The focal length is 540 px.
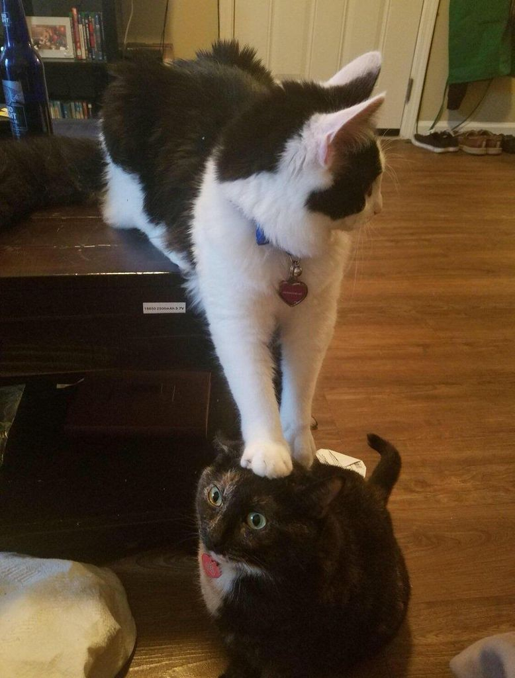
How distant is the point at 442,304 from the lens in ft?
6.71

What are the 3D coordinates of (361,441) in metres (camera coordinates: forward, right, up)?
(1.43, 0.27, -0.27)

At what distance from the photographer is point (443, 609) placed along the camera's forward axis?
108 centimetres

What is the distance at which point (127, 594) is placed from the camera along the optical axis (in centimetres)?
109

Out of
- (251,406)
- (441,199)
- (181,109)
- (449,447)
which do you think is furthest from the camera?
(441,199)

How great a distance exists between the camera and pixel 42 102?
1.21 metres

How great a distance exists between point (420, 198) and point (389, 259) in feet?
2.57

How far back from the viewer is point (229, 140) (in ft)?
2.62

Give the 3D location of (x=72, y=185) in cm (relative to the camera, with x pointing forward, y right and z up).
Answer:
(115, -39, 33)

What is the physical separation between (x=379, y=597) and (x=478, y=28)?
3607 mm

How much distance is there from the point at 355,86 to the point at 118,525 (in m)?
0.89

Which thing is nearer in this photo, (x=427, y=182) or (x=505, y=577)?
(x=505, y=577)

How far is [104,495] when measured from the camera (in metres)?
1.08

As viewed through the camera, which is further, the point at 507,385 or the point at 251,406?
the point at 507,385

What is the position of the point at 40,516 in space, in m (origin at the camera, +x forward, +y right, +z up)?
(1.04, -0.42, -0.34)

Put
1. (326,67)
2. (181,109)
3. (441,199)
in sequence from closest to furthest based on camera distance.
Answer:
(181,109), (441,199), (326,67)

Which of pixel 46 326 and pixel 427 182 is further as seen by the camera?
pixel 427 182

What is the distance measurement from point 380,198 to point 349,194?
0.11m

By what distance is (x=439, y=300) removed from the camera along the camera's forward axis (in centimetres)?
206

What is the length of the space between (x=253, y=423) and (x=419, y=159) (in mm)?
3111

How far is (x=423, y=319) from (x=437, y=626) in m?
1.13

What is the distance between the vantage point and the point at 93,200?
3.87 ft

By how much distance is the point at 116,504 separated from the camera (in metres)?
1.07
